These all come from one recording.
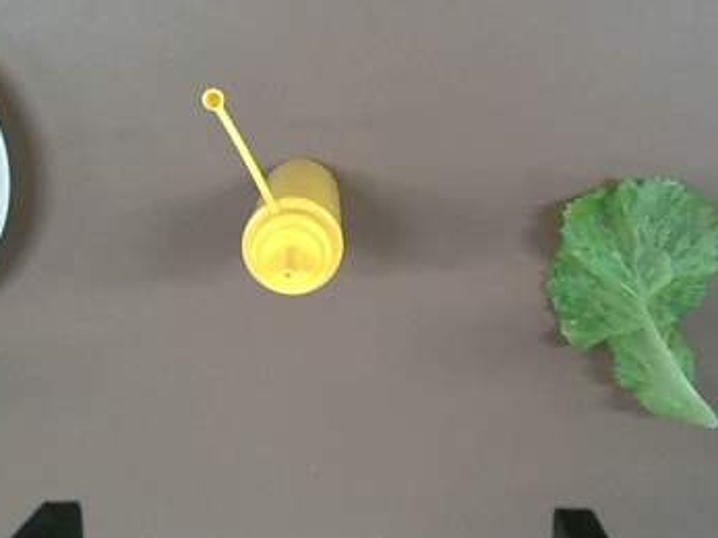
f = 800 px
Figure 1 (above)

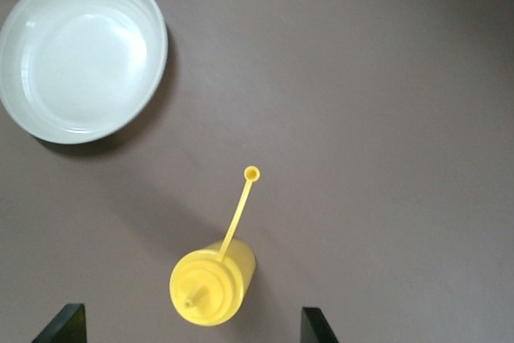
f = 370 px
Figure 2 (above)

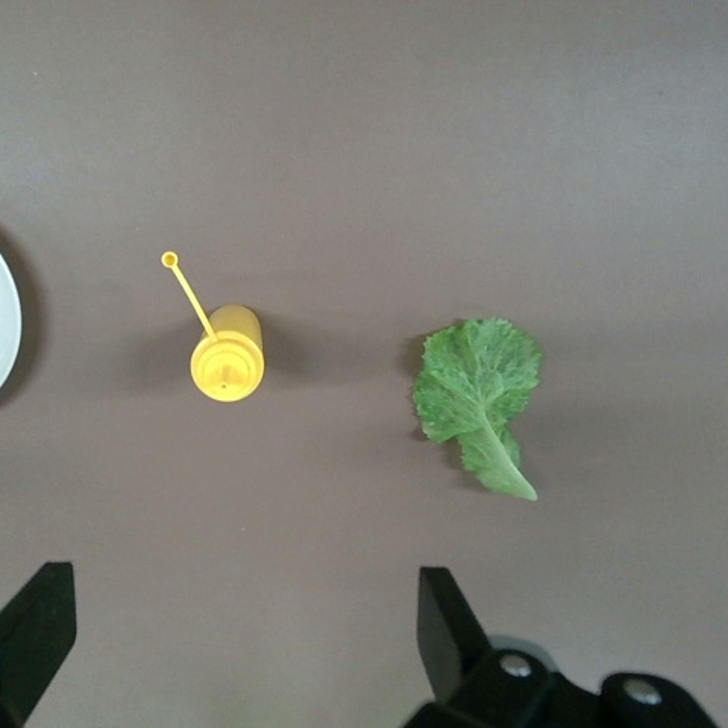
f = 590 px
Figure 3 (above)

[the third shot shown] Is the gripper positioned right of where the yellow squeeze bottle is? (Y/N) Y
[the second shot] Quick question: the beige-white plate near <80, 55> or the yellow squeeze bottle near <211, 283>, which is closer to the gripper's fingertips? the yellow squeeze bottle
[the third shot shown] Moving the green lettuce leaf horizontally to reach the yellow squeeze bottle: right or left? left
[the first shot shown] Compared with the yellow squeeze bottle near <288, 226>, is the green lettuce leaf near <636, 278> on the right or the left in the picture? right
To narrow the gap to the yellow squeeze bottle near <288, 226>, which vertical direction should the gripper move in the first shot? up
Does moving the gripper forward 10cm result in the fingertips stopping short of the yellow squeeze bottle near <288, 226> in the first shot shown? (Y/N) Y
